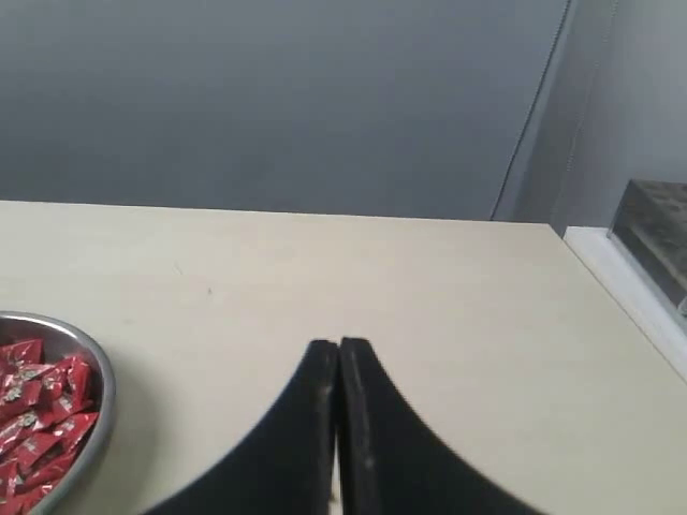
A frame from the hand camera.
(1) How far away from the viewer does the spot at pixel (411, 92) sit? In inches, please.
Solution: 37 inches
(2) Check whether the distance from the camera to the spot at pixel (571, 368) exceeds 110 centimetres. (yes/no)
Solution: no
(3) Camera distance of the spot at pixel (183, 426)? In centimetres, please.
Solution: 40 centimetres
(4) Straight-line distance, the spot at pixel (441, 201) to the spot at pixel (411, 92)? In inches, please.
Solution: 9 inches
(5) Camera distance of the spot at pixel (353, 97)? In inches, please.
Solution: 36 inches
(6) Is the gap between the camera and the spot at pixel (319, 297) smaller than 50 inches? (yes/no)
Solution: yes
